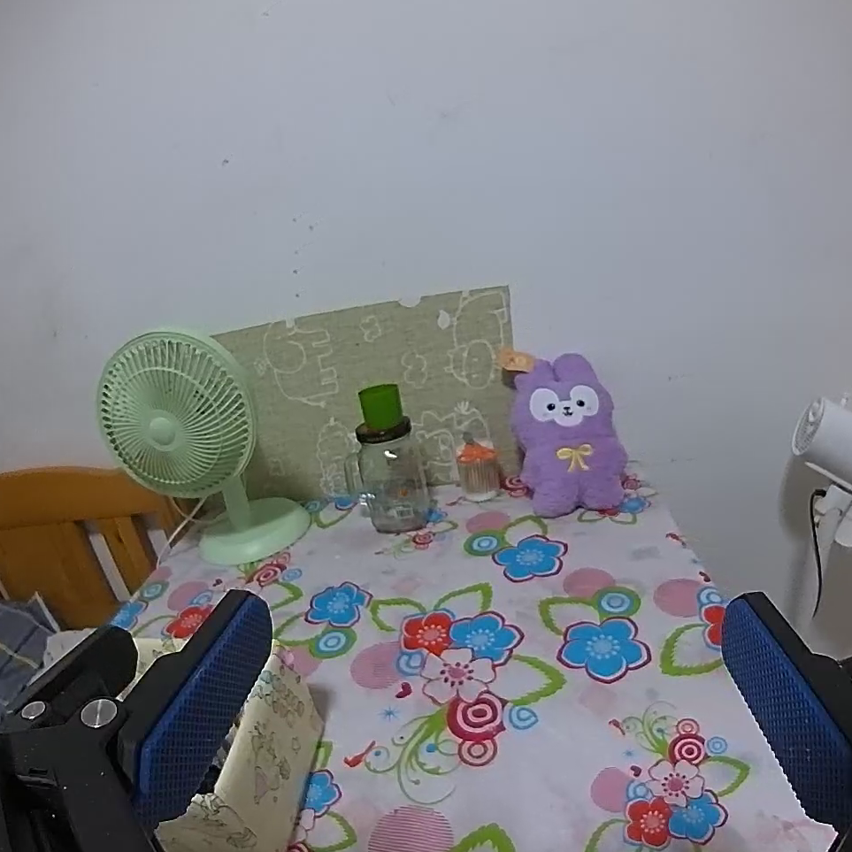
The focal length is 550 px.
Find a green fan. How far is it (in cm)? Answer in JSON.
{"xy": [177, 419], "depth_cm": 54.9}
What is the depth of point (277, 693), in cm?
32.8
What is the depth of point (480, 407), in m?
0.802
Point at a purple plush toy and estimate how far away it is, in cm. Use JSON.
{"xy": [575, 459], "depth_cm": 67.8}
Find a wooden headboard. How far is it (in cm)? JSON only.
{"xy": [49, 551], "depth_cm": 82.2}
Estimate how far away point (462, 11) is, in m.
0.596
